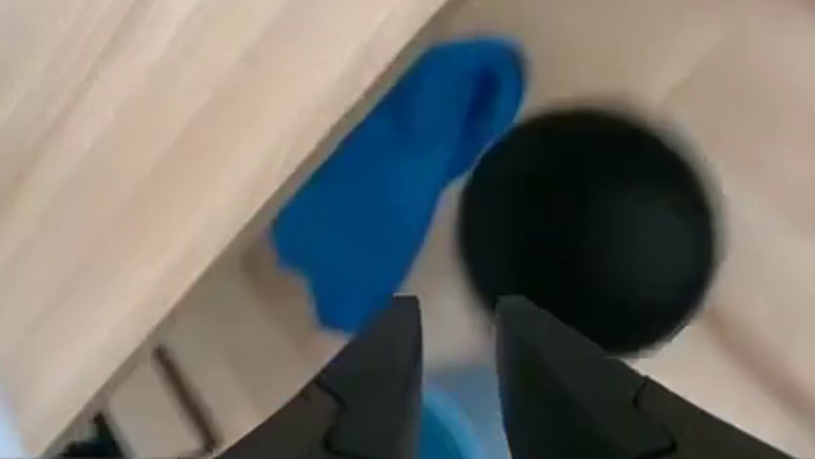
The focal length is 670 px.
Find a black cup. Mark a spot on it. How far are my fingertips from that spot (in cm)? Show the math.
Where the fingertips would meet: at (470, 319), depth ≈ 10.9 cm
Black cup: at (592, 228), depth ≈ 19.4 cm
Ahead = object depth − fingertip depth = 19.4 − 10.9 = 8.5 cm
Right of the fingertips ≈ 4.4 cm
Down from the fingertips ≈ -1.2 cm
Straight-line distance = √(ahead² + right² + down²) = √(8.5² + 4.4² + (-1.2)²) = 9.6 cm
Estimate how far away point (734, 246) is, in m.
0.291
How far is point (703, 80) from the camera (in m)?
0.302
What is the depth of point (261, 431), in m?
0.063
